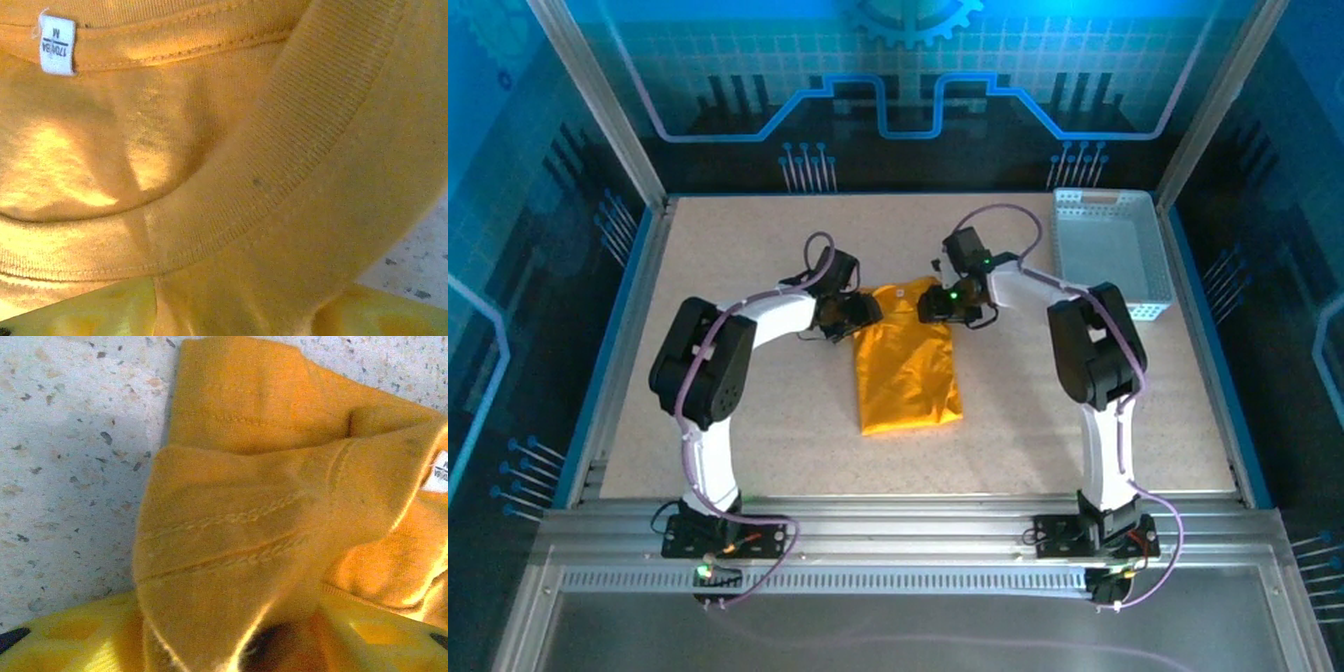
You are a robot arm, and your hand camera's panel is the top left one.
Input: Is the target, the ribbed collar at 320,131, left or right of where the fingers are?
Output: right
